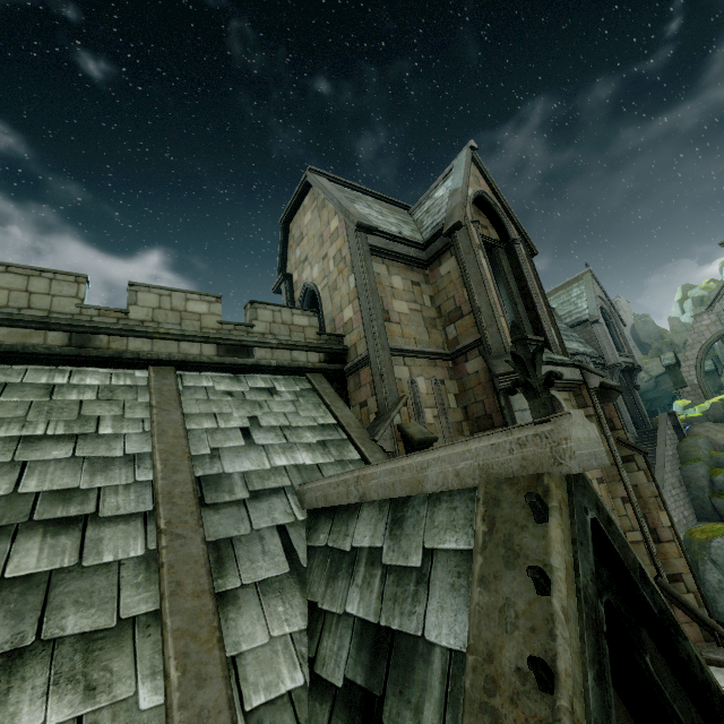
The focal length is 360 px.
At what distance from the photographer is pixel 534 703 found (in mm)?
2148

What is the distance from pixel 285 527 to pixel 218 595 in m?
1.42

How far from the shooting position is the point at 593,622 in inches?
90.7

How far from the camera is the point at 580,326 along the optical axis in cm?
3181

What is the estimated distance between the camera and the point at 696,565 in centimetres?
1761

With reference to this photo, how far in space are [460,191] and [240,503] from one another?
38.1ft

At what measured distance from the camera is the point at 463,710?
2465mm

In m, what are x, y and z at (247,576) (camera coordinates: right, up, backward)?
(-1.59, -2.96, -5.00)

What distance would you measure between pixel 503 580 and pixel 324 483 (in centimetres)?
364

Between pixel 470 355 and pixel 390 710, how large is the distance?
9.32 m

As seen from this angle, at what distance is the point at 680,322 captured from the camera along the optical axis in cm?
5097

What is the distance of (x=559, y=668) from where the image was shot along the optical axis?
2.13m

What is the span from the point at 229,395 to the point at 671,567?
47.2 ft

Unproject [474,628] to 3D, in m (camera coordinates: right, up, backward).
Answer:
(0.83, -1.97, -2.68)

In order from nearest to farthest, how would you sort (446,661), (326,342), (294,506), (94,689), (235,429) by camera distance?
(446,661)
(94,689)
(294,506)
(235,429)
(326,342)

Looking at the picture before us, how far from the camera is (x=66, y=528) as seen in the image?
15.8 feet

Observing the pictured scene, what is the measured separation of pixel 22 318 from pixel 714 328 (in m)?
44.2

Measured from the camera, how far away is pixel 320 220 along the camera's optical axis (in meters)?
14.2

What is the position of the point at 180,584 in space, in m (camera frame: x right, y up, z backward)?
(-2.27, -2.78, -4.52)

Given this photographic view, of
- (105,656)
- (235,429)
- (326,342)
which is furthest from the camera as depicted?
(326,342)

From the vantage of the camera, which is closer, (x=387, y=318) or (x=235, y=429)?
(x=235, y=429)

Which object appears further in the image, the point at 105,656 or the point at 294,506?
the point at 294,506

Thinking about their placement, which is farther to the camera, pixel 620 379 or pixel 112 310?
pixel 620 379
